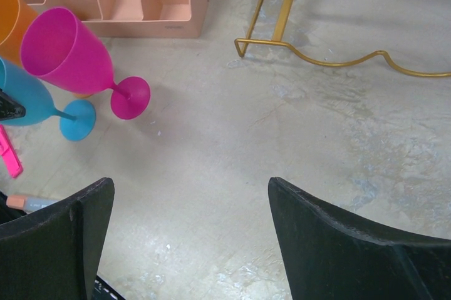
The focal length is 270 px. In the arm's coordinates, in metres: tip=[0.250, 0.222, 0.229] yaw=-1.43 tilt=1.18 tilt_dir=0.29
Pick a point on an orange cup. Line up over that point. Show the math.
Orange cup: pixel (5, 18)
Spot straight below the gripper: (253, 207)
Error right in the picture ~ -0.298 m
Error up in the picture ~ 0.254 m
Picture right, in the arm's axes = (cos(yaw), sin(yaw)) = (cos(-1.43), sin(-1.43)) = (0.140, -0.990)
Picture up, in the arm's axes = (-sin(yaw), cos(yaw)) = (0.990, 0.140)
Move = error right * picture right + error up * picture up = -0.298 * (0.140, -0.990) + 0.254 * (0.990, 0.140) = (0.210, 0.331) m
New position = tip + move = (0.250, 0.222) + (0.210, 0.331) = (0.460, 0.553) m
Length of the move = sqrt(0.210**2 + 0.331**2) = 0.392 m
Lined up before moving (within 0.02 m)? 0.392 >= 0.02, so no
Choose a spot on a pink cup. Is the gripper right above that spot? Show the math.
Pink cup: pixel (69, 62)
Spot straight below the gripper: (253, 207)
Error right in the picture ~ -0.157 m
Error up in the picture ~ 0.144 m
Picture right, in the arm's axes = (cos(yaw), sin(yaw)) = (cos(-1.43), sin(-1.43)) = (0.140, -0.990)
Picture up, in the arm's axes = (-sin(yaw), cos(yaw)) = (0.990, 0.140)
Move = error right * picture right + error up * picture up = -0.157 * (0.140, -0.990) + 0.144 * (0.990, 0.140) = (0.121, 0.176) m
New position = tip + move = (0.250, 0.222) + (0.121, 0.176) = (0.371, 0.398) m
Length of the move = sqrt(0.121**2 + 0.176**2) = 0.214 m
Lined up (within 0.02 m)? 0.214 >= 0.02, so no
